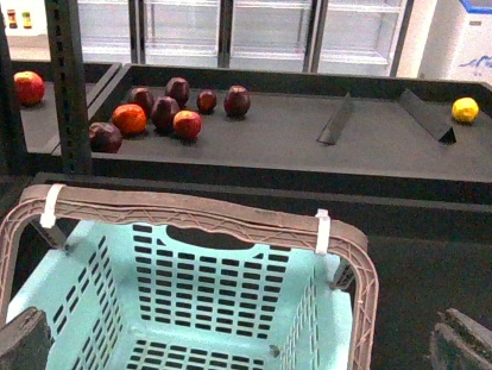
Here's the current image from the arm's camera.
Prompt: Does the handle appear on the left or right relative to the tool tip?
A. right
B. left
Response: B

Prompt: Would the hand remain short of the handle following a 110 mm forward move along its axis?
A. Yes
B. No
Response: A

